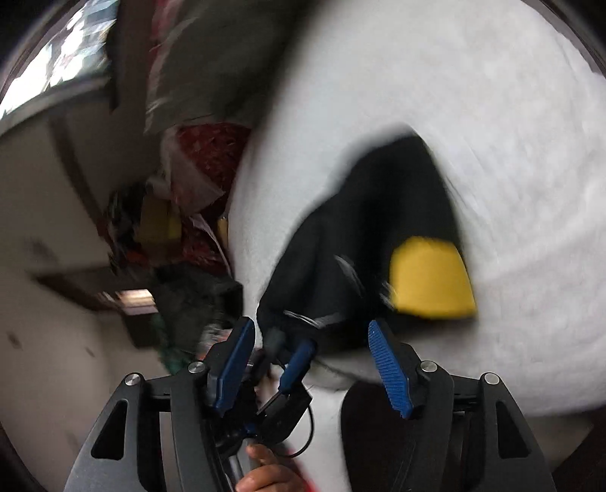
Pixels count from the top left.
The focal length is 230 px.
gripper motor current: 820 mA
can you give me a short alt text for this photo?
a gripper's wrist camera looks at a piece of dark fabric on a white padded surface, with a cluttered room off to the side.

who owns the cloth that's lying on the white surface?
i can't tell who owns it from a photo.

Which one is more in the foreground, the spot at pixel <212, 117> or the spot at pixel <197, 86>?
Pretty sure it's the spot at pixel <197, 86>.

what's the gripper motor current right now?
the gripper motor current reads 820 mA.

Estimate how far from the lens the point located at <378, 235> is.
5.5 inches, roughly.

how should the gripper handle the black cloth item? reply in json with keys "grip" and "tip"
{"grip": "pinch a fold of the fabric between the fingertips", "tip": "lift slowly so it doesn't snag or drag the sheet underneath"}

